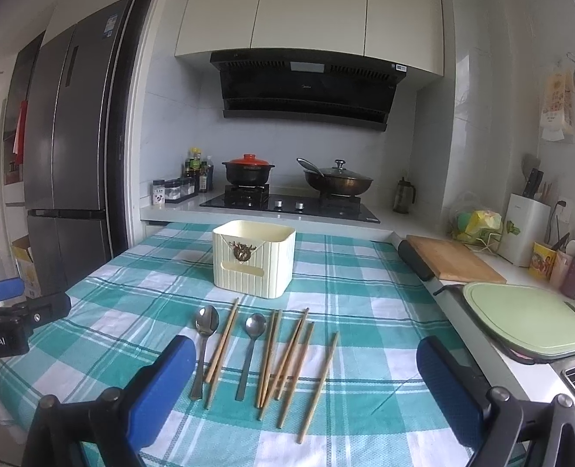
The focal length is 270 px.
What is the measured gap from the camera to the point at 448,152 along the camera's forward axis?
0.931 meters

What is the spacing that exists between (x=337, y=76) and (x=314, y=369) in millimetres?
1282

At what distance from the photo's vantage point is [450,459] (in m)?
0.182

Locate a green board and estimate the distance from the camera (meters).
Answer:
[530, 320], 0.342 meters

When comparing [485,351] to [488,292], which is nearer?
[485,351]

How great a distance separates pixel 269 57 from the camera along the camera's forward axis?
1004mm

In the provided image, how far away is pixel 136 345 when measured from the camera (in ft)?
1.179

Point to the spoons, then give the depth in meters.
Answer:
[206, 322], 0.424 meters

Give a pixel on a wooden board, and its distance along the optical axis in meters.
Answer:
[454, 259], 0.634 meters

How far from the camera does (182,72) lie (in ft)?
3.728

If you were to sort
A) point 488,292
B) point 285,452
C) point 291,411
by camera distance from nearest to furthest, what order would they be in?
point 285,452, point 291,411, point 488,292

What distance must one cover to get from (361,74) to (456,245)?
881 millimetres

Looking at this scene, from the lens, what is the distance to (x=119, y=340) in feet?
1.190

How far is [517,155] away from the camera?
0.720 meters

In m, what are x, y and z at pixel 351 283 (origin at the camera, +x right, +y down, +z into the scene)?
(0.158, 0.122, 0.641)

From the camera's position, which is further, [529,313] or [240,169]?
[240,169]

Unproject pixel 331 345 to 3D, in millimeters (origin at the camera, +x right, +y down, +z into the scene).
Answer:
(72, 184, 412)

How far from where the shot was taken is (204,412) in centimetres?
26.3

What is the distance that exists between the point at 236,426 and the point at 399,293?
1.601 feet

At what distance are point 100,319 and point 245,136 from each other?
1.290 meters
